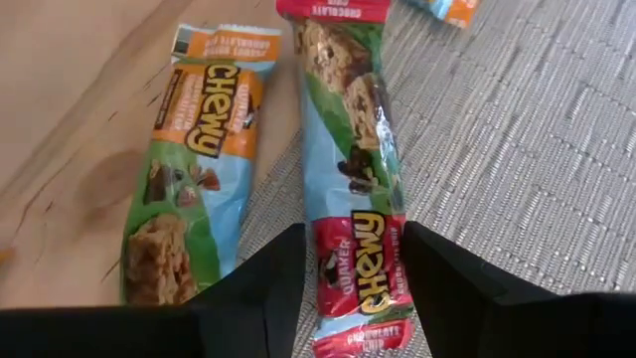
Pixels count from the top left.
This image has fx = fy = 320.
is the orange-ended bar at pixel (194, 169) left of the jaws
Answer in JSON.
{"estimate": true}
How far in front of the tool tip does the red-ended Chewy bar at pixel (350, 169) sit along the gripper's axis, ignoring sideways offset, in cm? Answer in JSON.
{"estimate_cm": 0.8}
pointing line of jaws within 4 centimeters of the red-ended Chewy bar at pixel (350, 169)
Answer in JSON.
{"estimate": true}
